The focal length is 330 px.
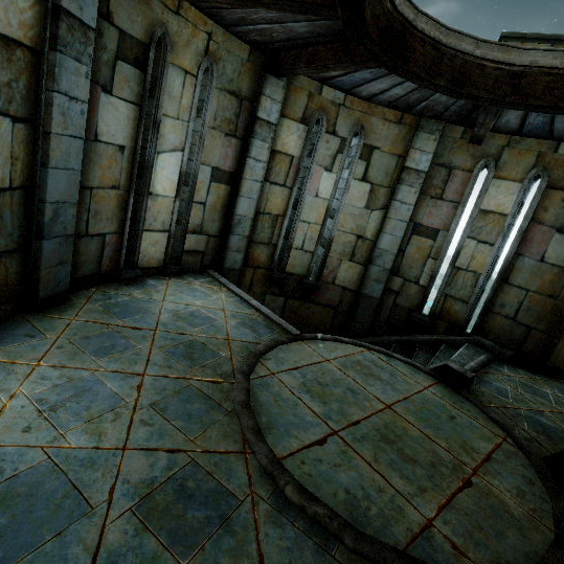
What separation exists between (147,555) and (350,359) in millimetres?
3505

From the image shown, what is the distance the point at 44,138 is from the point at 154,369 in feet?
8.53

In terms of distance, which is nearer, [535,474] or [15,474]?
[15,474]

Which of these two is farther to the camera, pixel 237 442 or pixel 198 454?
pixel 237 442

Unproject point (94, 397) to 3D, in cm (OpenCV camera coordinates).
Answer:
(-164, 100, 295)

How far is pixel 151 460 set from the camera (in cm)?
252

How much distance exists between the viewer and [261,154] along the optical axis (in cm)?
639

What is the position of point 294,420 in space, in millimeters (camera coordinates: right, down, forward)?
(123, 1372, 3373)

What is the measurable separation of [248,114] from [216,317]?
377 centimetres

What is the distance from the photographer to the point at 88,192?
426 cm

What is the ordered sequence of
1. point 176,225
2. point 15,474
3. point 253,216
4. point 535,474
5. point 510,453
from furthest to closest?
point 253,216 → point 176,225 → point 510,453 → point 535,474 → point 15,474

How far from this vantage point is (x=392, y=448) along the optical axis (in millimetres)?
3374

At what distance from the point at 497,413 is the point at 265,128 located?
19.5ft

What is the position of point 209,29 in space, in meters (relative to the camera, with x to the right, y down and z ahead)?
(-1.11, -3.86, 5.02)

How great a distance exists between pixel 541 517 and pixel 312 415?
217cm

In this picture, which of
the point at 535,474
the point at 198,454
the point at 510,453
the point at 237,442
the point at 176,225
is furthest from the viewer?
the point at 176,225

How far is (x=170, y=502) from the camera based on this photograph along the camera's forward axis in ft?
7.45

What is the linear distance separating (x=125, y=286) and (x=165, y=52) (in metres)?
3.43

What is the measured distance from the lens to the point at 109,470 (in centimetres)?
236

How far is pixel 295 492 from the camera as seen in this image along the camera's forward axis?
2572 mm

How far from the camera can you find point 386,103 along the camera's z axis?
6605mm

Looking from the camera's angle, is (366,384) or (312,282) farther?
(312,282)

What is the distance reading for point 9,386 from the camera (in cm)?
281
